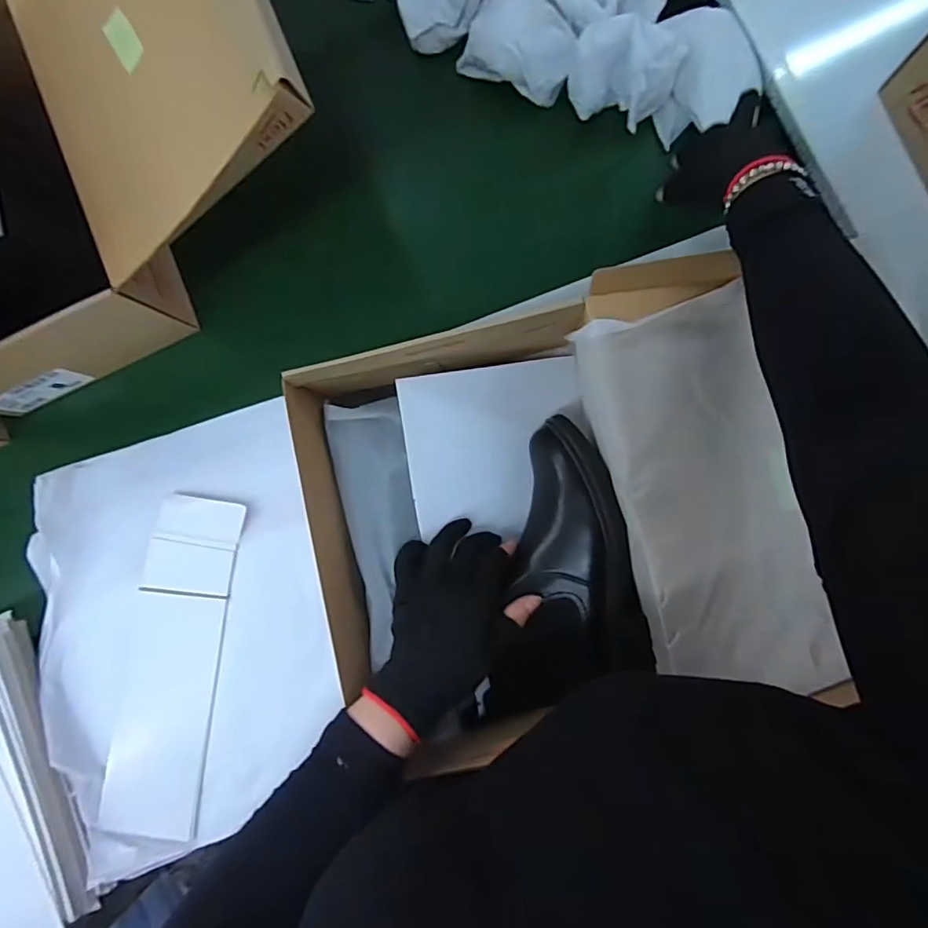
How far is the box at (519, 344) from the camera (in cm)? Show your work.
Edges: (730, 253), (414, 776)
Physical span ~ 52.0 cm
Apparent span = sqrt((730 - 414)**2 + (776 - 253)**2) = 611 px
Focal length ~ 520 px
Depth = focal length * physical span / apparent span = 520 * 52.0 / 611 = 44.3 cm
